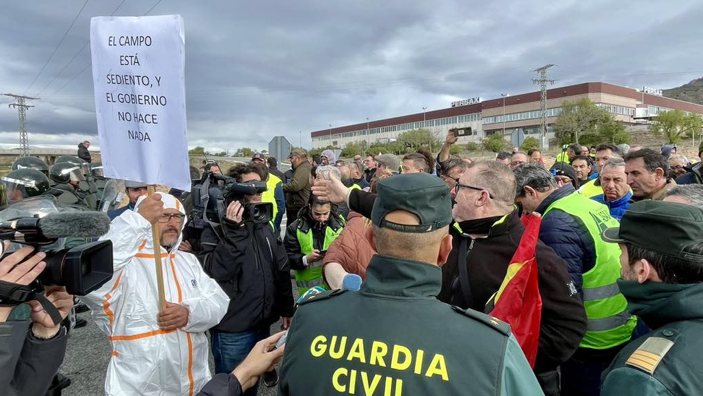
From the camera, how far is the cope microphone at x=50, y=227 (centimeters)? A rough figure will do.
115 cm
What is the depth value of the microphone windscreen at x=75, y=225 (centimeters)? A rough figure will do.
119 cm
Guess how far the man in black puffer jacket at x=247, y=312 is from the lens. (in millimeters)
2327 mm
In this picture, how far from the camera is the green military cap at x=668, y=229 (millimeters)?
1201 mm
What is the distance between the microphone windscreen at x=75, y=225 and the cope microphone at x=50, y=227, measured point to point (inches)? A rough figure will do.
2 in
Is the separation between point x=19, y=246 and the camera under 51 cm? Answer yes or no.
no
